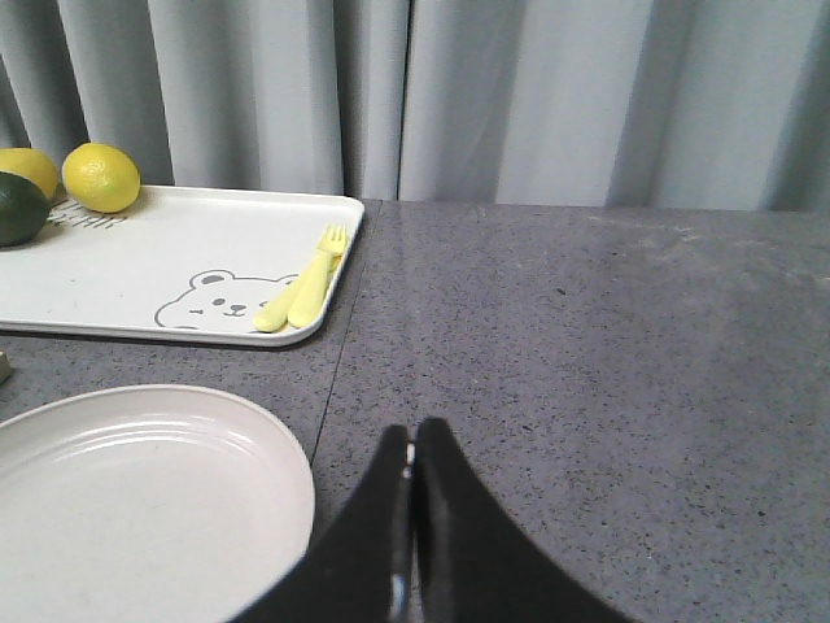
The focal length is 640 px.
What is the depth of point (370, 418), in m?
0.392
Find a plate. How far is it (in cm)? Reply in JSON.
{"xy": [160, 500], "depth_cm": 33.4}
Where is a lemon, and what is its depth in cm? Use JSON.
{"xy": [101, 178], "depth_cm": 60.4}
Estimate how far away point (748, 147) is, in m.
0.667
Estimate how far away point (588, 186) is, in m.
0.698
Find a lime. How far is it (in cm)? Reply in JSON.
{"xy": [23, 204], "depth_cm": 55.8}
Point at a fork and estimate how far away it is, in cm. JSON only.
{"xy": [306, 305], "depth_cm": 48.0}
